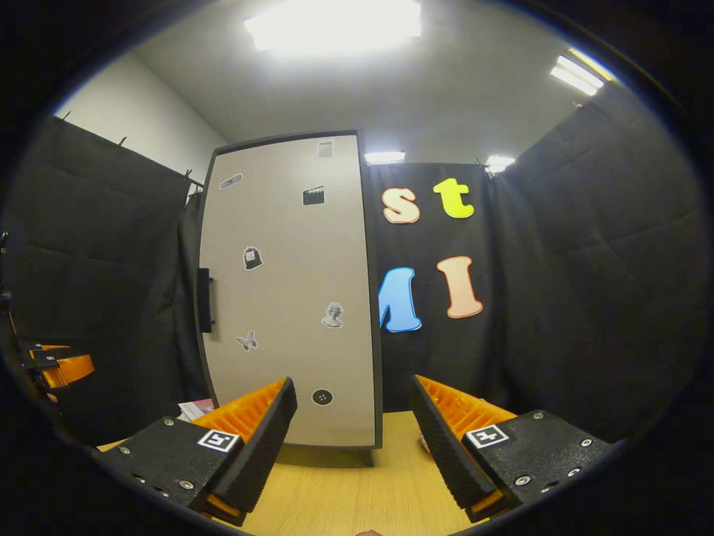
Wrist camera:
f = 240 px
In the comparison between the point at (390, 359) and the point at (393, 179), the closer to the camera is the point at (390, 359).
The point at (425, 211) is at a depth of 111.3 centimetres.
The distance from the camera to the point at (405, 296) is 96.2 centimetres.
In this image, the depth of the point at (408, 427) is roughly 57.7 centimetres.
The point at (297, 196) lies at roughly 43.6 centimetres from the camera.
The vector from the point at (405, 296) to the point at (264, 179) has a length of 74.1 centimetres.
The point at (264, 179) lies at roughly 44.0 centimetres from the camera.
